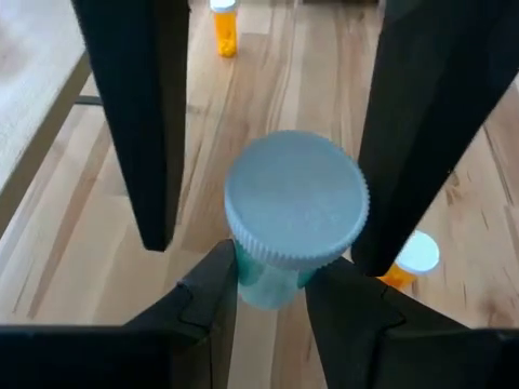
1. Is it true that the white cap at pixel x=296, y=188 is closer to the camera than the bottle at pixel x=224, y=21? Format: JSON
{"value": "yes"}
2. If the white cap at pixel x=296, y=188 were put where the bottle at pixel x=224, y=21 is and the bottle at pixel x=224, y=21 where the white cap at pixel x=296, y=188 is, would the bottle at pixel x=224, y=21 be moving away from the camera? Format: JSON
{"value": "no"}
